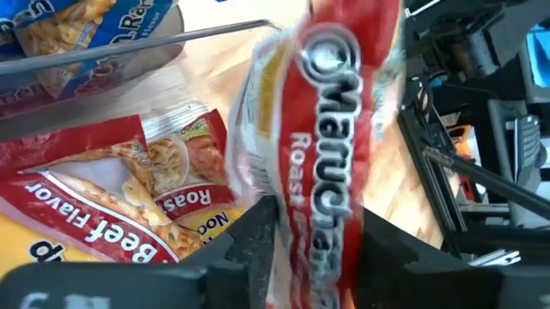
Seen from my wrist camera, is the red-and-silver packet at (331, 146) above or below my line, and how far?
up by 34 mm
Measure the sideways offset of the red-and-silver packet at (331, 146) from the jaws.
right by 3 mm
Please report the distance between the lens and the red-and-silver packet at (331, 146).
about 69 mm
